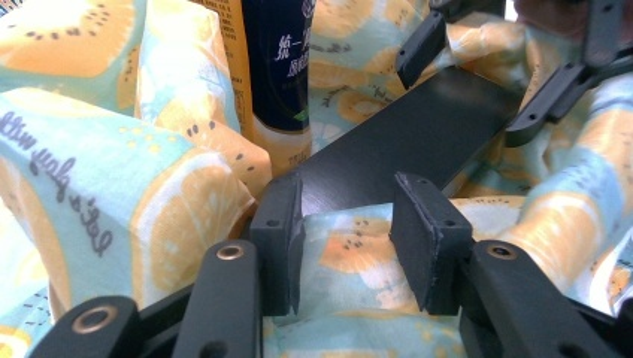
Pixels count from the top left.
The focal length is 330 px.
Roughly how much farther back than the surface at column 574, row 315 is the surface at column 435, row 32 (m)? Digits only. 0.133
Estimate how far from the lens the surface at column 426, row 94 is. I need it in m. Digits only. 0.176
Give the 3D distance separating the surface at column 264, row 214 and the surface at column 574, row 315. I need it in m. Digits only. 0.059
Which one is more distant from the lens: the surface at column 264, row 214 or the surface at column 5, row 239? surface at column 5, row 239
distance camera the surface at column 370, row 130
I need it in m. Digits only. 0.147
Checking: how far is the surface at column 275, row 18 from my camera right now (m)? Digits only. 0.128
Please estimate how far the surface at column 275, row 18 lies from the surface at column 426, row 94. I need it in m. Digits only. 0.091
